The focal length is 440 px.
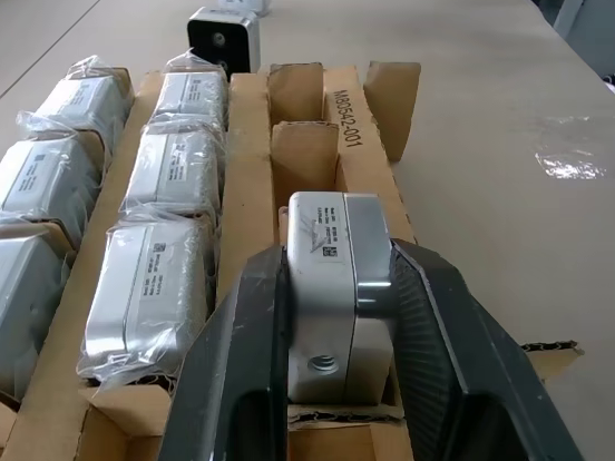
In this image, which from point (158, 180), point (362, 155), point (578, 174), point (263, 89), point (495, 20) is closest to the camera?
point (158, 180)

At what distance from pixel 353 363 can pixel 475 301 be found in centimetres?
3.3

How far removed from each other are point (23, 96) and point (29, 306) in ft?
0.69

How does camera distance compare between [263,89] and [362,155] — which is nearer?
[362,155]

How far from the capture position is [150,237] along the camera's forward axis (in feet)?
0.38

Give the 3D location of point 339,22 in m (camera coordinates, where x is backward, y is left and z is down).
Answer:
(-0.349, -0.026, -0.168)

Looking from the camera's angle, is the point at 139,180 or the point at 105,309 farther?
the point at 139,180

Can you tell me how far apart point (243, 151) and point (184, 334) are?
0.280ft

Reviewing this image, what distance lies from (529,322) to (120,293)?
140 mm

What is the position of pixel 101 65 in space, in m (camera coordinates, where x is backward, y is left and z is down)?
(-0.188, 0.091, -0.073)

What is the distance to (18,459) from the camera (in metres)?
0.09

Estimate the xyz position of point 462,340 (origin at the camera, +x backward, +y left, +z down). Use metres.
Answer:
(-0.065, -0.023, 0.016)

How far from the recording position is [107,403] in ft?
0.32

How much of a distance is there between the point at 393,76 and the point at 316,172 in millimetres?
63

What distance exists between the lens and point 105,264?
0.11 m

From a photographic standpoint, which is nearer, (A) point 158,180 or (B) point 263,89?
(A) point 158,180

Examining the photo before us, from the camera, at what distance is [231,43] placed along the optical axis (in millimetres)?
256

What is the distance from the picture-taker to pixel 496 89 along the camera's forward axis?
0.929 feet

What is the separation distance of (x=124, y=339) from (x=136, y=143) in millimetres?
98

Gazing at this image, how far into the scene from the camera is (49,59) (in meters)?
0.29

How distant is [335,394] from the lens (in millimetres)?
102

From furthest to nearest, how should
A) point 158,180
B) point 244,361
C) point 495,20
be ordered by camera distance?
point 495,20, point 158,180, point 244,361

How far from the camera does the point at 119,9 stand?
0.36 meters
